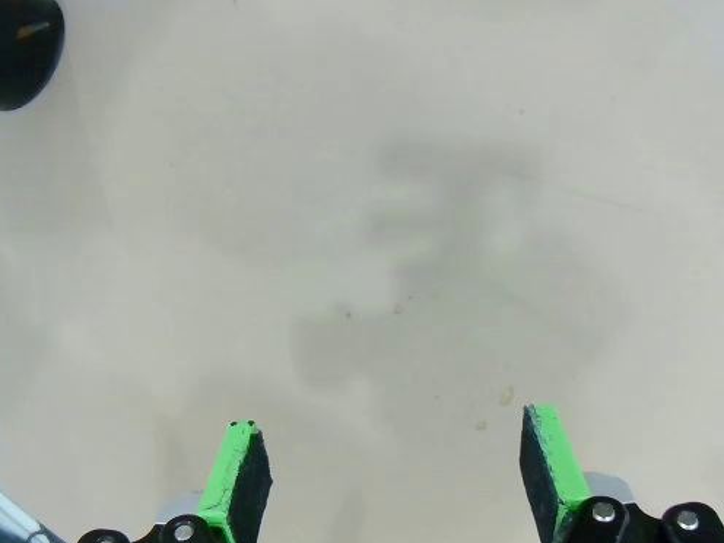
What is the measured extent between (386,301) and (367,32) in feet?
0.473

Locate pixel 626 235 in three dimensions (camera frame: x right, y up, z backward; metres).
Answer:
(0.145, 0.022, -0.265)

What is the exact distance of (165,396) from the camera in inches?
11.74

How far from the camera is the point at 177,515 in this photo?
0.104m

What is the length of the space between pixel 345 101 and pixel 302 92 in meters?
0.023

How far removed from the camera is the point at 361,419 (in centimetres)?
29.1

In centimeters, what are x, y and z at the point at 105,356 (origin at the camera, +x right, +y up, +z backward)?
(-15.9, -5.0, -29.8)

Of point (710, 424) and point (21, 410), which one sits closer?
point (710, 424)

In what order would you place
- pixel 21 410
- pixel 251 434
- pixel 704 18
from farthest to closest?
pixel 21 410, pixel 704 18, pixel 251 434

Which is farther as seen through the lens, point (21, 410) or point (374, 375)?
point (21, 410)

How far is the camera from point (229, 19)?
265mm

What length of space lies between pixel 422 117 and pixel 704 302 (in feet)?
0.643

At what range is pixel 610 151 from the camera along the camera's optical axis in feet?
0.850

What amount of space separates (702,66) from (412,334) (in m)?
0.233

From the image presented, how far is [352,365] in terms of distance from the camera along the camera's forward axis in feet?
0.942

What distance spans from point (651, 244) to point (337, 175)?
177 mm

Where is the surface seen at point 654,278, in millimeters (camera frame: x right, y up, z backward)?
(165, -1, -267)

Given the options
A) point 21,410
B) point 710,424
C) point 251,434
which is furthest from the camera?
point 21,410

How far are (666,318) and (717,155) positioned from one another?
10.2 centimetres

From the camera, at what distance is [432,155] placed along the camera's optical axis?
0.268m

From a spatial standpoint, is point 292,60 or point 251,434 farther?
point 292,60

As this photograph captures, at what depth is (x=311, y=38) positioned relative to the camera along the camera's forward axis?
26.4cm

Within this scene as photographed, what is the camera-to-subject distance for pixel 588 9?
0.248 metres
